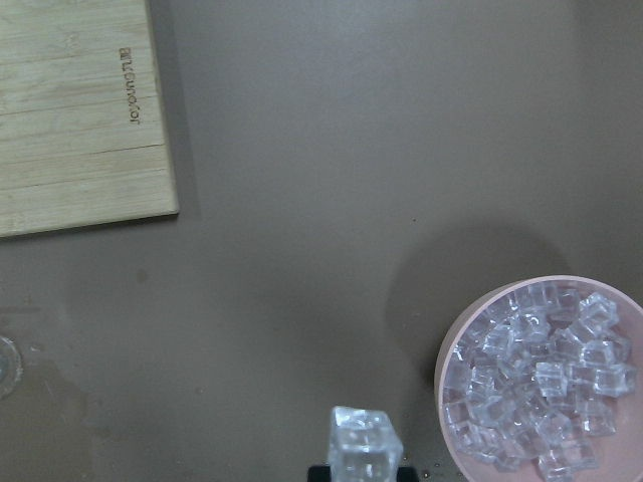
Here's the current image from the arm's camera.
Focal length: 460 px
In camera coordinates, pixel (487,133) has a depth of 45.7 centimeters.
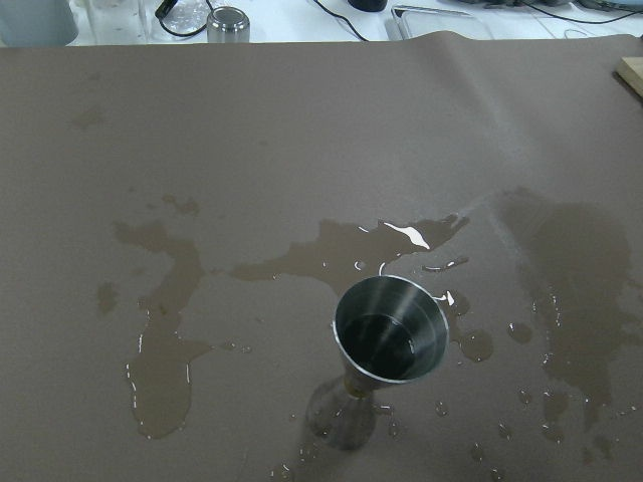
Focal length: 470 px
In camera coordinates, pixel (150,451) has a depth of 22.5 centimeters.
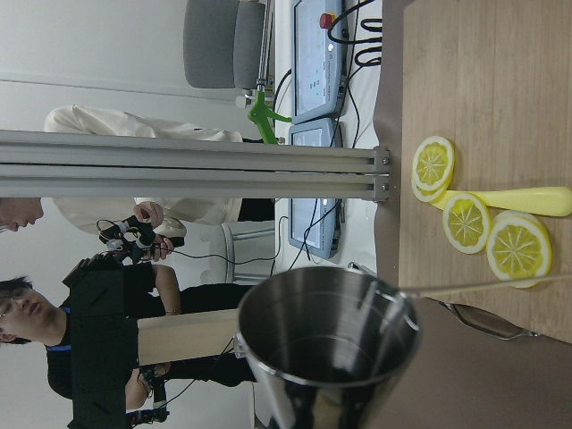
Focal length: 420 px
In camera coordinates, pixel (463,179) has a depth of 40.1 centimeters.
